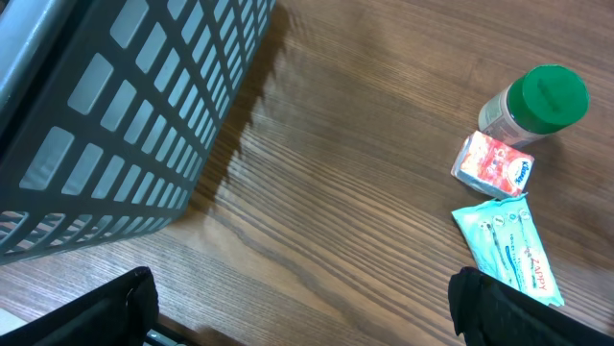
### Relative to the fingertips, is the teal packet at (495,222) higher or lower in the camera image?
higher

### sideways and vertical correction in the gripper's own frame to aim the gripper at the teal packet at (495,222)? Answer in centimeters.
right 20.0, down 11.9

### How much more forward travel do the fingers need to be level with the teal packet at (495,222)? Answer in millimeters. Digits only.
203

